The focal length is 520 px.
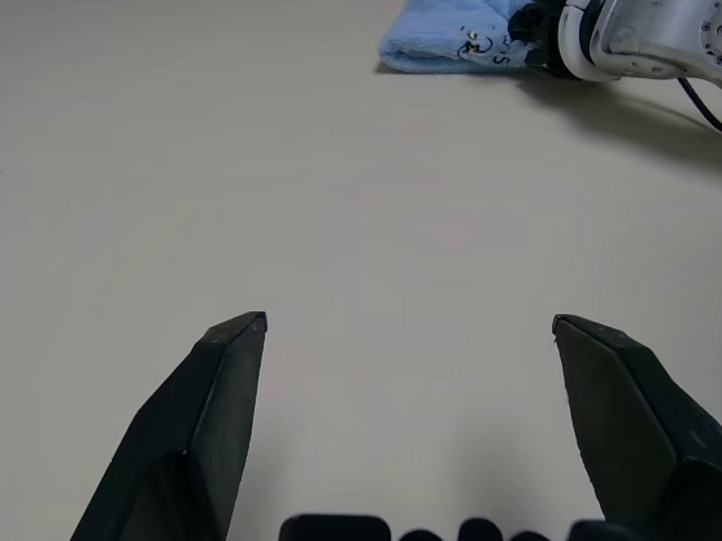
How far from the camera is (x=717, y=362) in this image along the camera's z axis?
20.2 centimetres

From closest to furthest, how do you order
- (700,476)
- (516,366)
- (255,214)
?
(700,476) < (516,366) < (255,214)

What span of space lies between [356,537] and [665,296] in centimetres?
22.3

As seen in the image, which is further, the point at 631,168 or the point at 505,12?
the point at 505,12

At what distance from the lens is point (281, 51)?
0.511 meters

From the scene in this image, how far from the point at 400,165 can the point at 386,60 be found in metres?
0.164

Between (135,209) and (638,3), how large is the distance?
319mm

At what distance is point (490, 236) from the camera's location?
0.274 m

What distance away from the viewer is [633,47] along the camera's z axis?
0.297m

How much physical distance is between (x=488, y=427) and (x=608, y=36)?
10.17 inches

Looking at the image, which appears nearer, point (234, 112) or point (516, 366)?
point (516, 366)

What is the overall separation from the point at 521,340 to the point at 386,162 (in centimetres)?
16.2

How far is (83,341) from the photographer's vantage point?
0.228m

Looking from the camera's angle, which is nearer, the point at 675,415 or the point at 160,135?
the point at 675,415

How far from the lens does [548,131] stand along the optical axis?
35.6 centimetres

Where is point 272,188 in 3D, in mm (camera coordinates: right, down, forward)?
(-55, -50, 315)

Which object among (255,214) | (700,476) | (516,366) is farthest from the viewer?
(255,214)

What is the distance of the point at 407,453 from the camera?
180 mm

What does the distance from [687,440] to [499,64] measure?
1.339ft

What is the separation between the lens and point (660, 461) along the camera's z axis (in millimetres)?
76

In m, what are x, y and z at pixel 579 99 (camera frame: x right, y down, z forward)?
(0.168, -0.131, 0.391)

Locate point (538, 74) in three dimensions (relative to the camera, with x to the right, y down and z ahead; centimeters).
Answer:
(15.0, -16.5, 43.1)

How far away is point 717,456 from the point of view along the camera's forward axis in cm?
7.2
